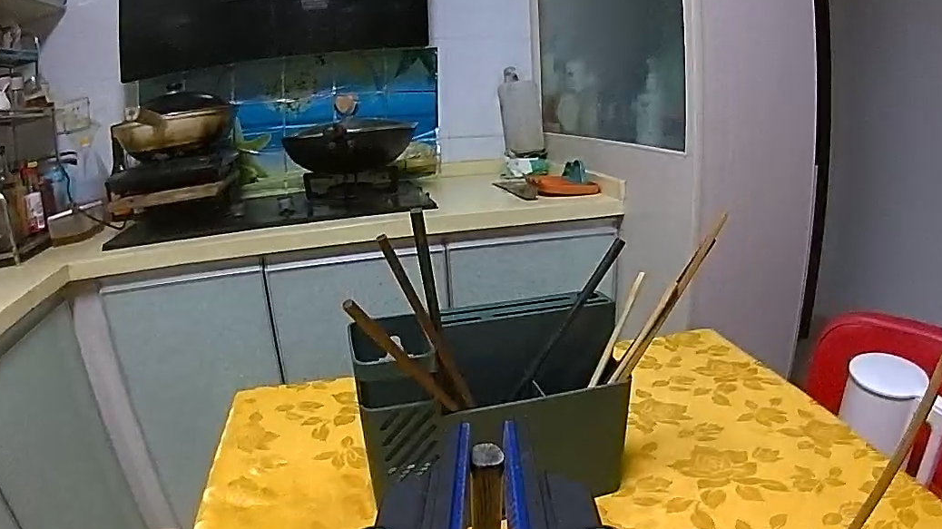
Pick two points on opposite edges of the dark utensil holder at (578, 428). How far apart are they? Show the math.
Physical span ≈ 20.6 cm
Opposite edges: (361, 424), (630, 388)
Span in the image = √((630 - 361)² + (424 - 388)²) = 271 px
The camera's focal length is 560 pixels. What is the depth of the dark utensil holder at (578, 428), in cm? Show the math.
Distance from the camera = focal length · physical span / span in the image = 560 · 20.6 / 271 = 42.6 cm
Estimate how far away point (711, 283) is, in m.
0.98
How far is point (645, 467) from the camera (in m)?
0.49
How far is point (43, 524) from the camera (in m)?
0.68
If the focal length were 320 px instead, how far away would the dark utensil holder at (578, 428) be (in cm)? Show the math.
Distance from the camera = focal length · physical span / span in the image = 320 · 20.6 / 271 = 24.3 cm
